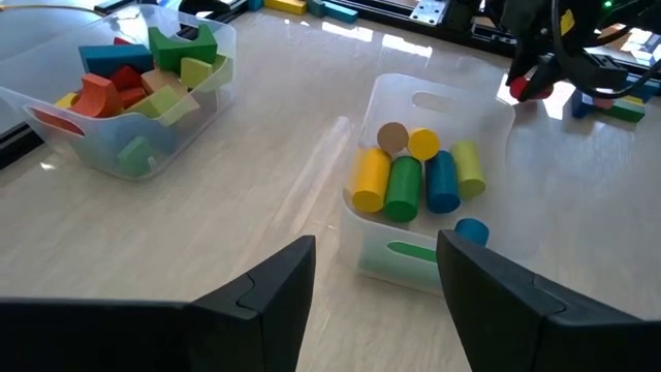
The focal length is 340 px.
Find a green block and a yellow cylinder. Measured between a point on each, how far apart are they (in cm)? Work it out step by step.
Green block: pixel (168, 50), depth ≈ 33.2 cm
Yellow cylinder: pixel (471, 182), depth ≈ 32.3 cm
Difference in the image plane ≈ 32.6 cm
Depth difference = 33.2 - 32.3 = 0.9 cm
Straight-line distance = √(difference in the image plane² + depth difference²) = √(32.6² + 0.9²) = 32.6 cm
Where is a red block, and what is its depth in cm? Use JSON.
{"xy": [127, 79], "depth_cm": 33.8}
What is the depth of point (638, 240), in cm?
33.9
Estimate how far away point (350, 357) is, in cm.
23.8
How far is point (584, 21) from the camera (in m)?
0.363
